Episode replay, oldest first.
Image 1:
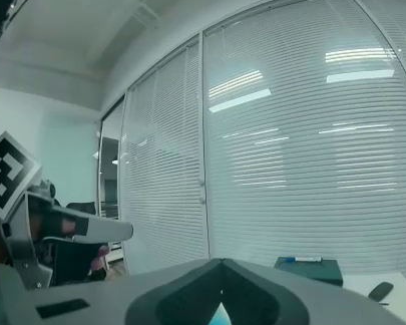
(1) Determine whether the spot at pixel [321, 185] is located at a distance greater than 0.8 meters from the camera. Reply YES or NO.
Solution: NO.
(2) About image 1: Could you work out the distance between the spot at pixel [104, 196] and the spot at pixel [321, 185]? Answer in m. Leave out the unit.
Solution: 2.6
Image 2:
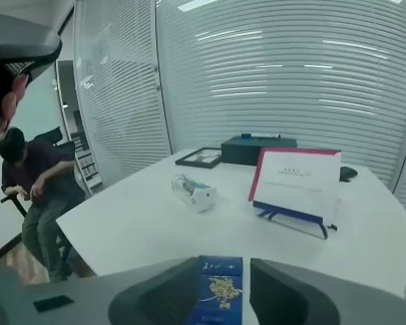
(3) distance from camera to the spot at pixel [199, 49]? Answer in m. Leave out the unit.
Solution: 0.6
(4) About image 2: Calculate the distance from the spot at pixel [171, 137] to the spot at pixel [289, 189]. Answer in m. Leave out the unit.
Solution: 0.7
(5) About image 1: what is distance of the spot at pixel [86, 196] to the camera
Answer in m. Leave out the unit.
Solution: 1.9
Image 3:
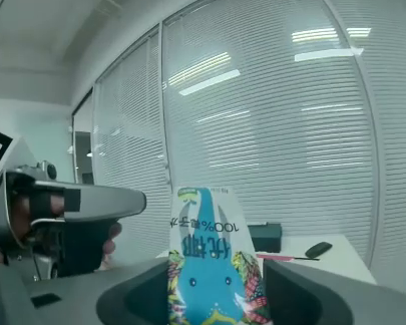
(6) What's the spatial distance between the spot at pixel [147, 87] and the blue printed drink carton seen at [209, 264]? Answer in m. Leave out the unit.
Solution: 1.2
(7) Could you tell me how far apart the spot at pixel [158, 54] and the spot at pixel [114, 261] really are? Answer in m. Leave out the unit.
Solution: 2.0
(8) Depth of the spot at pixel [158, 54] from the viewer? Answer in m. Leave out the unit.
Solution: 1.0
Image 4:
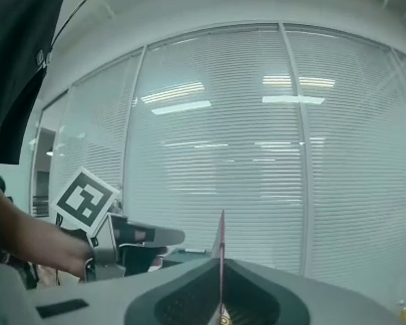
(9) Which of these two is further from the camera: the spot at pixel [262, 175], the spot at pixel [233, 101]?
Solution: spot at pixel [233, 101]
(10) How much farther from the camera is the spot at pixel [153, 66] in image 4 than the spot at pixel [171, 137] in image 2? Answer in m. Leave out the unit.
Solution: 0.3
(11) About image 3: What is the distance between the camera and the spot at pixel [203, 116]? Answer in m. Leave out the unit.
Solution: 0.8
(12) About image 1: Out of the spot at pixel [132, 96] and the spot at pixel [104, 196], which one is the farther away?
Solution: spot at pixel [104, 196]
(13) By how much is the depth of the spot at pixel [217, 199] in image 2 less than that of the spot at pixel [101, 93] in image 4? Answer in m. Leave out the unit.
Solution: 0.9
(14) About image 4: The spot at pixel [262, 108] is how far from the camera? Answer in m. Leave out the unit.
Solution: 0.8
